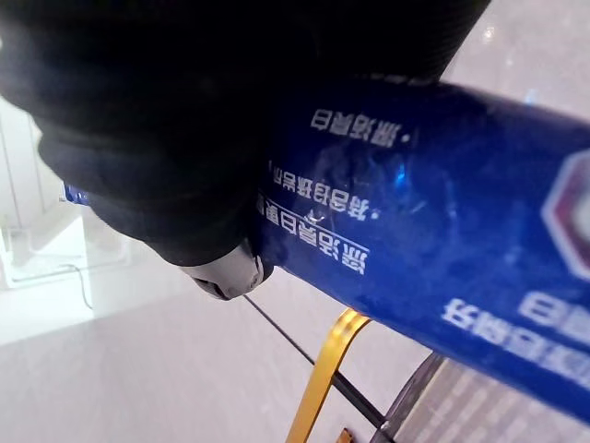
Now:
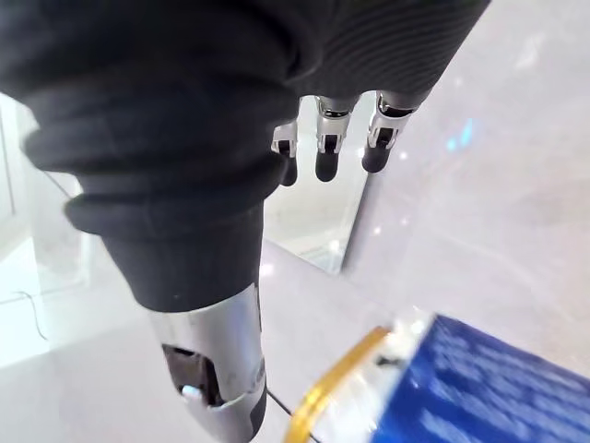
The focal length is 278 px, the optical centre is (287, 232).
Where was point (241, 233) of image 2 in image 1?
on the gripper
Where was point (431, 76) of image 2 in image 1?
on the gripper
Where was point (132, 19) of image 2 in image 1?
on the gripper
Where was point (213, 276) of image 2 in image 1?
on the gripper
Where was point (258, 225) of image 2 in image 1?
on the gripper
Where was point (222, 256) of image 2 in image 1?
on the gripper
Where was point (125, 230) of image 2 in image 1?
on the gripper
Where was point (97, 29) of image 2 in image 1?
on the gripper
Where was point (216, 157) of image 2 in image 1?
on the gripper
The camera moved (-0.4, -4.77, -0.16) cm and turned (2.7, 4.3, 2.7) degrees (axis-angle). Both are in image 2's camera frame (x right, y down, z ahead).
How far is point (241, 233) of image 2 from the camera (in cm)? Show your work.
Match in image 1: it moves with the camera, so can't triangulate
Depth by eye ~ 6.1 cm
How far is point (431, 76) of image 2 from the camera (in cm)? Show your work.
Match in image 1: it moves with the camera, so can't triangulate
Depth by eye ~ 8.1 cm
